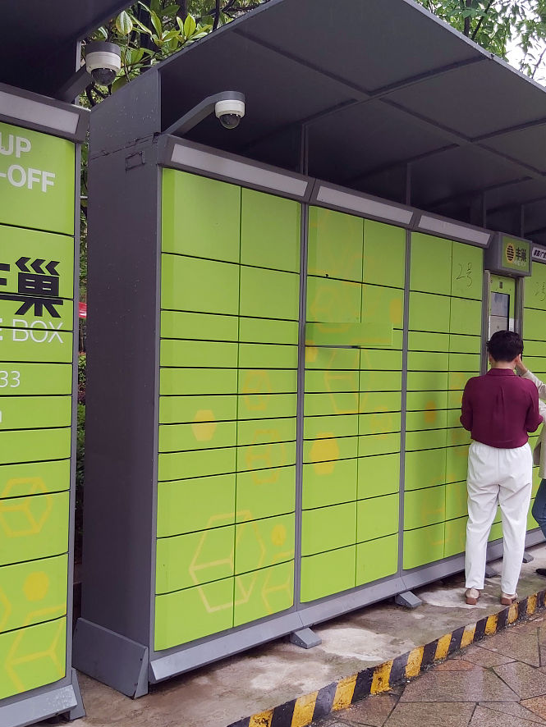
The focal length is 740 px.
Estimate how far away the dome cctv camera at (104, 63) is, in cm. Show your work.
Endpoints: (102, 41), (102, 85)
Real size ≈ 14.5 cm
Size in the image = 85 − 41 = 44 px
Depth = focal length × real size / size in the image = 740 × 14.5 / 44 = 243.9 cm
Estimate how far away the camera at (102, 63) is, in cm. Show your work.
Endpoints: (102, 41), (102, 86)
Real size ≈ 14.5 cm
Size in the image = 86 − 41 = 45 px
Depth = focal length × real size / size in the image = 740 × 14.5 / 45 = 238.4 cm
